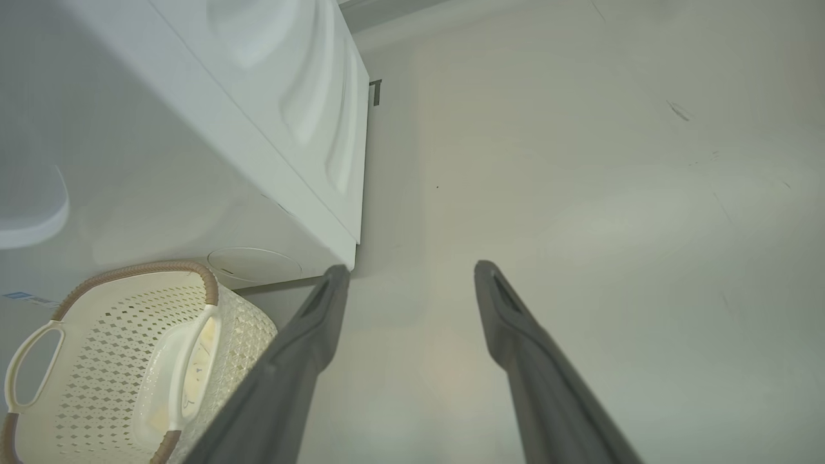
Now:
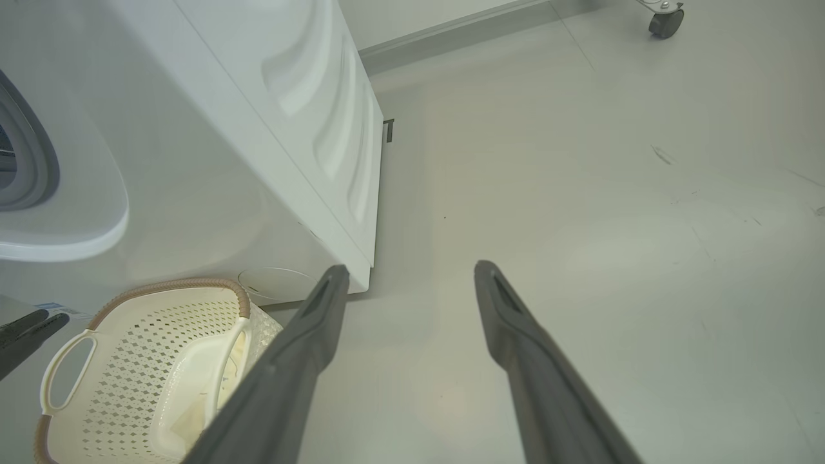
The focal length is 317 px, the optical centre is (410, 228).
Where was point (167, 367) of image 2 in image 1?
[146, 355]
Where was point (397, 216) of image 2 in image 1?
[387, 188]
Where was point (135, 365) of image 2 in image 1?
[110, 355]
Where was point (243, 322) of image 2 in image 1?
[211, 310]
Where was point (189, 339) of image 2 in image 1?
[168, 325]
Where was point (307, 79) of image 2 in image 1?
[270, 26]
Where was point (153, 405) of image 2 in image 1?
[134, 395]
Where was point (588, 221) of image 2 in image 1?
[597, 187]
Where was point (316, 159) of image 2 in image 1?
[284, 122]
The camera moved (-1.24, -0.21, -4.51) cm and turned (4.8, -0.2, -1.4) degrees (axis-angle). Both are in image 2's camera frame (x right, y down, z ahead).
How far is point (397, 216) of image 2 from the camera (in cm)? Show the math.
Same point in image 1: (387, 188)
Lens distortion: small
With the camera's turn undone = (387, 188) rotated by (-4.8, 0.2, 1.4) degrees = (389, 214)
Disparity in x = 389 - 397 = -8 px, too small to triangulate
Estimated depth ≈ 55.6 cm
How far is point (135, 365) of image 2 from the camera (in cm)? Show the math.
Same point in image 1: (110, 355)
Lens distortion: too large to triangulate
Estimated depth ≈ 44.7 cm
